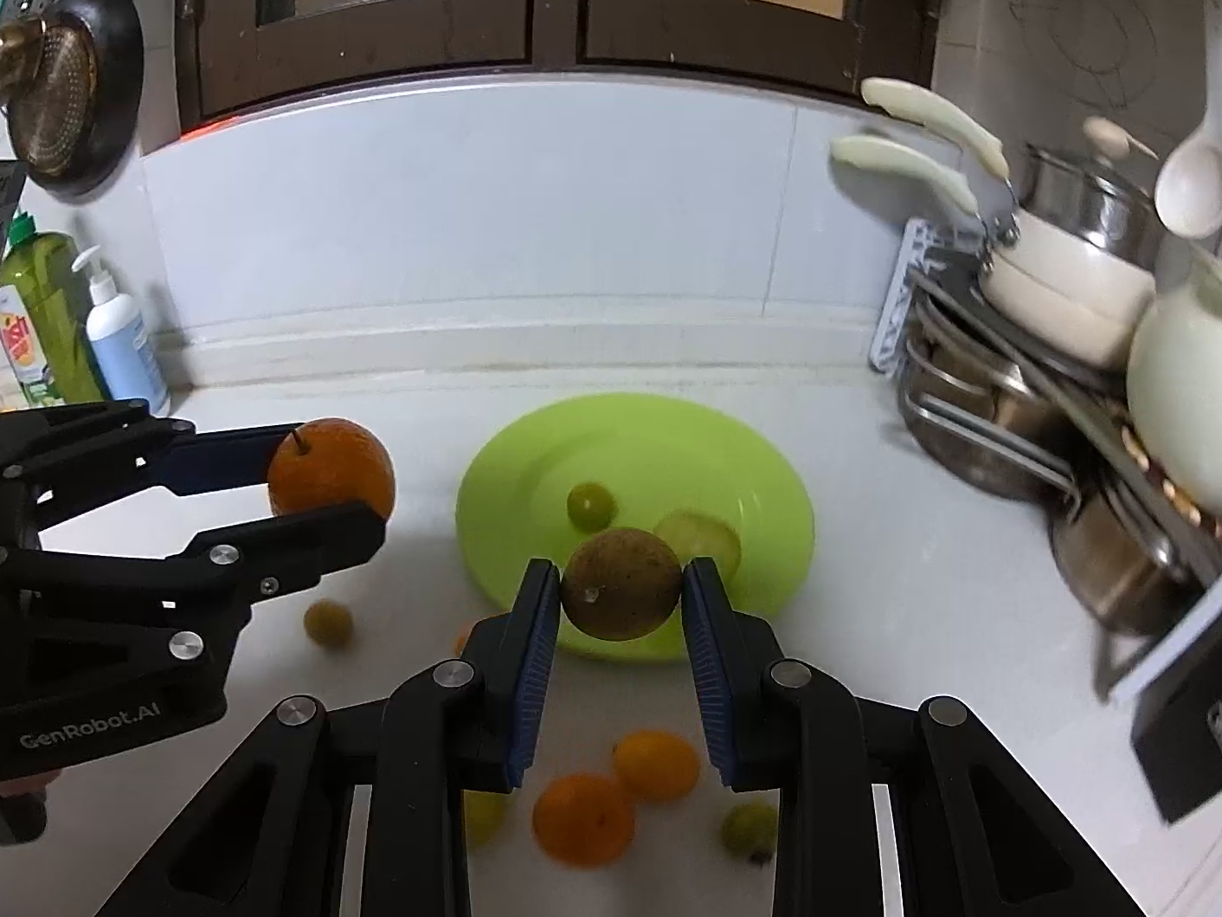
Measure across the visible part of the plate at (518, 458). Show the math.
Real size ~ 22.2 cm
Edges: (458, 497), (812, 508)
Size in pixels = sqrt((812 - 458)**2 + (508 - 497)**2) = 354 px
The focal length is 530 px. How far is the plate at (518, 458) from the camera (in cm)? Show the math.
Depth = focal length * real size / size in pixels = 530 * 22.2 / 354 = 33.2 cm
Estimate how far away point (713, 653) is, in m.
0.086
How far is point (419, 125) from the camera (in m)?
0.340
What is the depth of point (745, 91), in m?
0.373
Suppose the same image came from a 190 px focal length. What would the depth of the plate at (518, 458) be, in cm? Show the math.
Depth = focal length * real size / size in pixels = 190 * 22.2 / 354 = 11.9 cm
